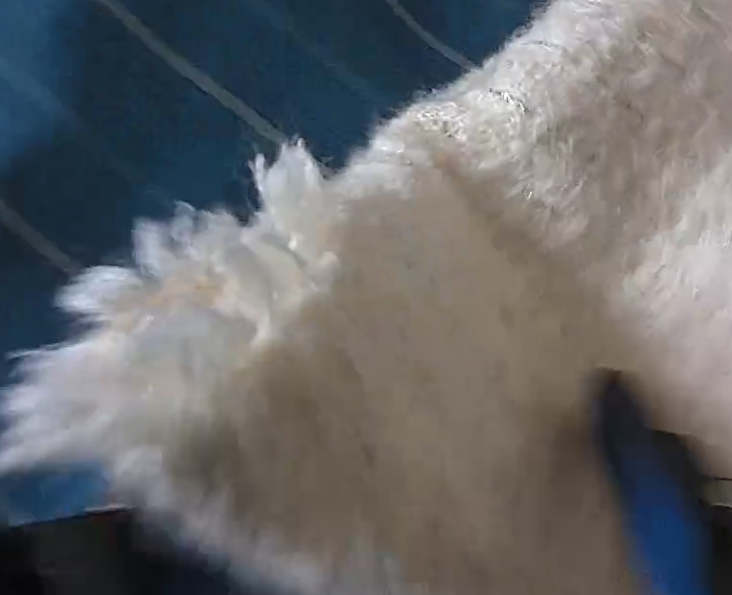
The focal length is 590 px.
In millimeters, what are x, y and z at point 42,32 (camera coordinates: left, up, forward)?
(104, 78, 150)

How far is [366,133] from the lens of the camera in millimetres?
169

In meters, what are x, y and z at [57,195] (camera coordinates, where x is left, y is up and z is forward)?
(0.085, 0.025, 0.143)

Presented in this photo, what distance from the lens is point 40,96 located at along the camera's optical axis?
14.7cm

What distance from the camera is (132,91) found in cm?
15.4

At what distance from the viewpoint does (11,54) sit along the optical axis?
0.479 ft

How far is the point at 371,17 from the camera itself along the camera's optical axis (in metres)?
0.18

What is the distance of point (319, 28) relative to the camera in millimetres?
173

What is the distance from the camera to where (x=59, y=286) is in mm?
140

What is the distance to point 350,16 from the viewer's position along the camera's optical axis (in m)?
0.18

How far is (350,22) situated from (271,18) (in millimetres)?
26

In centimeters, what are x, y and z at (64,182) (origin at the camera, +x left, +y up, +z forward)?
(8.4, 2.9, 14.5)

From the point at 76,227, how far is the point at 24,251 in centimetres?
1.6

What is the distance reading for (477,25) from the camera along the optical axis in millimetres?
188

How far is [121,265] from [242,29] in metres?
0.08
